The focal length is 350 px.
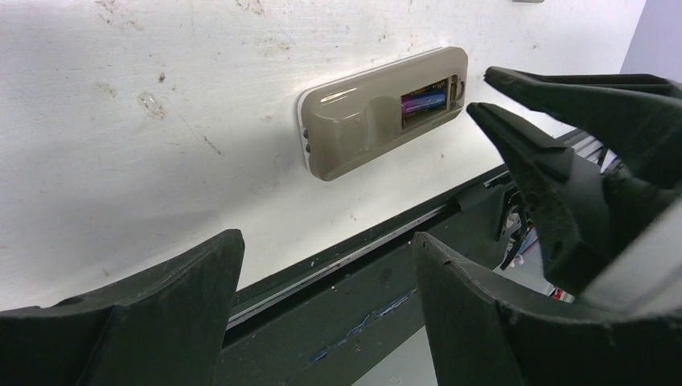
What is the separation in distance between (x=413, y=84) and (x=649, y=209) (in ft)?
0.416

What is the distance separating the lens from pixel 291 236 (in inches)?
8.27

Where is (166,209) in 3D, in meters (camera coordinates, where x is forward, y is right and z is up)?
(0.154, -0.077, -0.005)

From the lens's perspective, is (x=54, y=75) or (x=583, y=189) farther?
(x=583, y=189)

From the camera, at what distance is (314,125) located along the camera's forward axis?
17.2cm

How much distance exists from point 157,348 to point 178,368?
1.5 cm

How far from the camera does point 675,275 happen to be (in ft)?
0.210

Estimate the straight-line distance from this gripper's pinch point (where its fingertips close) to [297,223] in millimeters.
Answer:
63

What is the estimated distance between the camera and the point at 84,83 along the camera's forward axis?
119 mm

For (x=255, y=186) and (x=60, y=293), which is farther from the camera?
(x=255, y=186)

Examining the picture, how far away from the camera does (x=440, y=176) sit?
299 mm

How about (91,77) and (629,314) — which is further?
(91,77)

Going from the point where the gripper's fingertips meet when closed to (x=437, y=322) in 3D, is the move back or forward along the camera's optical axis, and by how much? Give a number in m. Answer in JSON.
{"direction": "back", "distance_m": 0.039}

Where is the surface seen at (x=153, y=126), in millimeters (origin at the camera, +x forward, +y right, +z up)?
(138, -74, 28)

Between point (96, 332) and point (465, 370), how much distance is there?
8.2 centimetres

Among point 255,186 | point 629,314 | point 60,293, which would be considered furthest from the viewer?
point 255,186

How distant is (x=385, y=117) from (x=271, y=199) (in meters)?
0.077

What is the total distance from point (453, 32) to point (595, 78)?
99mm

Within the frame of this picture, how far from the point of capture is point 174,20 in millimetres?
130

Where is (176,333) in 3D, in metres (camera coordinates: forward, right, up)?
(0.090, -0.042, -0.036)

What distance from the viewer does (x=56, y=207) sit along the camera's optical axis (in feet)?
0.416

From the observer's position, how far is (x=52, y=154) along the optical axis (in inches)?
4.74

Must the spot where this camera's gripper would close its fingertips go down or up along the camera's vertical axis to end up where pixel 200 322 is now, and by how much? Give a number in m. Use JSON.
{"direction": "down", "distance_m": 0.021}

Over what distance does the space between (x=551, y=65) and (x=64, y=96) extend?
0.419 m

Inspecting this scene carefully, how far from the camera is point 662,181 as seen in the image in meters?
0.102

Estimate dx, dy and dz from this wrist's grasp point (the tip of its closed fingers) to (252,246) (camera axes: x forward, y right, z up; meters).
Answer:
(0.044, -0.043, -0.010)

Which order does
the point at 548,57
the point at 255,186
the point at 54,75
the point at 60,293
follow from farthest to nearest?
the point at 548,57 > the point at 255,186 > the point at 60,293 > the point at 54,75
